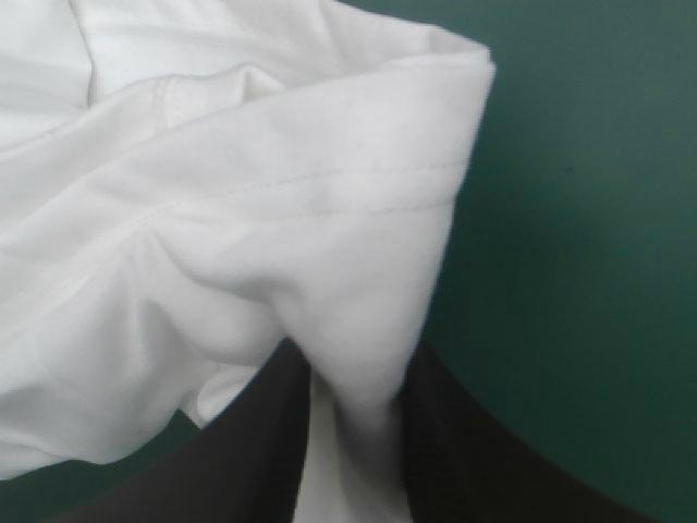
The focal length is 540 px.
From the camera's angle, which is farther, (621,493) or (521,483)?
(621,493)

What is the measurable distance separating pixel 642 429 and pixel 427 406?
0.135 metres

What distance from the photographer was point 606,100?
166mm

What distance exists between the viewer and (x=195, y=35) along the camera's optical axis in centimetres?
17.7

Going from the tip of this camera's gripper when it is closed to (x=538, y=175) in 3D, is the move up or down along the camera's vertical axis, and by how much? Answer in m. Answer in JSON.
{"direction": "up", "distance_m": 0.052}

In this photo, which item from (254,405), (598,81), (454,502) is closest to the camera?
(454,502)

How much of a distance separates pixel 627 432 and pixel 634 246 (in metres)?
0.066

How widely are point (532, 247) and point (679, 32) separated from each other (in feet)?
0.249

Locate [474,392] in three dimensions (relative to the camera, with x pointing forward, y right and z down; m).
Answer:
(0.197, 0.046, 0.057)

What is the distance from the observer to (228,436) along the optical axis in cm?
7.9

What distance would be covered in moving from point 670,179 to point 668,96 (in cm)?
2.5

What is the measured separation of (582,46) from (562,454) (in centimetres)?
13.9

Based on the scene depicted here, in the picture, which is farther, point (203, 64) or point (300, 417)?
point (203, 64)

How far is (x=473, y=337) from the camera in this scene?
0.191m

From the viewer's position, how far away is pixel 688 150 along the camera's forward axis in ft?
0.540

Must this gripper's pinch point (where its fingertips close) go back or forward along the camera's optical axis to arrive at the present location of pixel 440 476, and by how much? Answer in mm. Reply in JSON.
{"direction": "back", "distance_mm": 45}

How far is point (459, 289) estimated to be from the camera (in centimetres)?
18.8

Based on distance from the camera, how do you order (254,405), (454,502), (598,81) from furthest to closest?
(598,81)
(254,405)
(454,502)

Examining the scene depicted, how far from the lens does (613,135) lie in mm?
168

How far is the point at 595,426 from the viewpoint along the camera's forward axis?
189mm

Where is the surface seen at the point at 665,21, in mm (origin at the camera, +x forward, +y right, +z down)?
(158, 93, -63)

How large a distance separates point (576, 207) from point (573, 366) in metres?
0.055

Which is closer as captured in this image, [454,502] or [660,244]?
[454,502]

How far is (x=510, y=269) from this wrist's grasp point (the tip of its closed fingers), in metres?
0.084

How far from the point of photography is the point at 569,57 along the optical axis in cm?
16.5

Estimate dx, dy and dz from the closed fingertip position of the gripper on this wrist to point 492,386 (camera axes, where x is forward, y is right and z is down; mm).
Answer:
(71, 51, 22)

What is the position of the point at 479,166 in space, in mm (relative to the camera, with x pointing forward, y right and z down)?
(178, 44, -23)
